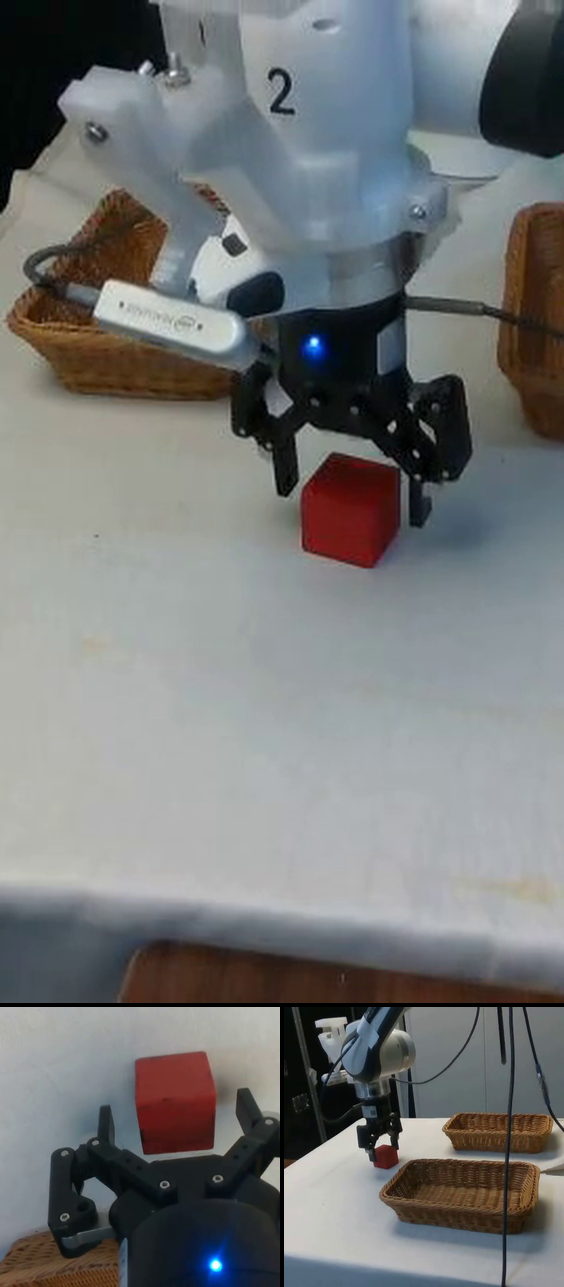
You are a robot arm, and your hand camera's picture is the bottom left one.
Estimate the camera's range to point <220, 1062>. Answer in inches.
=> 10.0 in
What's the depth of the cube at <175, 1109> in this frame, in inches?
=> 8.2 in
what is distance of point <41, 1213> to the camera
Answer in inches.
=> 14.9 in
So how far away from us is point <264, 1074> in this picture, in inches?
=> 10.3 in
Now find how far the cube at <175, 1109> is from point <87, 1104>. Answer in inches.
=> 3.7 in
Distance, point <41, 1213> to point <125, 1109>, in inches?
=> 6.6 in
